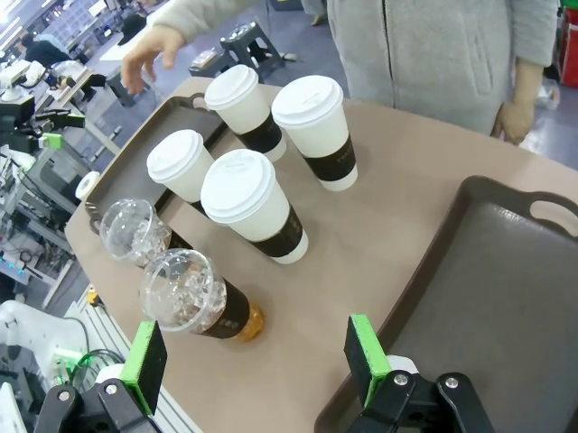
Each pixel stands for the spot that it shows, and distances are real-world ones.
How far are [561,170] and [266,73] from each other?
7.992 ft

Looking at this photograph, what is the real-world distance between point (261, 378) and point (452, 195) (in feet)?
1.18

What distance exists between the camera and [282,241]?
40.2 cm

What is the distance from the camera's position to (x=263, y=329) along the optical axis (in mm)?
427

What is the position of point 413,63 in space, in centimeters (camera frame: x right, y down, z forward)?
(21.1, -27.6, 48.5)

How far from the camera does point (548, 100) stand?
1.31m

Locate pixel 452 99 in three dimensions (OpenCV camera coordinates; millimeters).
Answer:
(292, -225, 508)

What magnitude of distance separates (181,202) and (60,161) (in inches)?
95.95

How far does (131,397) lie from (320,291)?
0.36 metres

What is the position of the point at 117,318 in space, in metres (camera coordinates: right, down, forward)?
(-0.322, 0.176, 0.537)

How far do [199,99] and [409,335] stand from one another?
733 millimetres

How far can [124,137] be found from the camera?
290.8cm

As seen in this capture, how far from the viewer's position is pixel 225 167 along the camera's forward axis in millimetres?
356

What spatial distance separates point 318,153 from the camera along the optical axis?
0.41m

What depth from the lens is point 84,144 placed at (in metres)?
3.22

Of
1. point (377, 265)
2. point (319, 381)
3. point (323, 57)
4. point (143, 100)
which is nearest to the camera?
point (319, 381)

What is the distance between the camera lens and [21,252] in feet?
7.09

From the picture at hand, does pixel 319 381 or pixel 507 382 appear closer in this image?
pixel 507 382

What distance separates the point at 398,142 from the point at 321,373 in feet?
1.19

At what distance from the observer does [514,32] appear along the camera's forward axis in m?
0.38

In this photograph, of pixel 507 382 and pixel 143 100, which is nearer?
pixel 507 382

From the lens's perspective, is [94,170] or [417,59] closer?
[417,59]

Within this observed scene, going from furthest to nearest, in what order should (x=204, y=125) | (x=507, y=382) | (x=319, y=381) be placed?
(x=204, y=125) → (x=319, y=381) → (x=507, y=382)
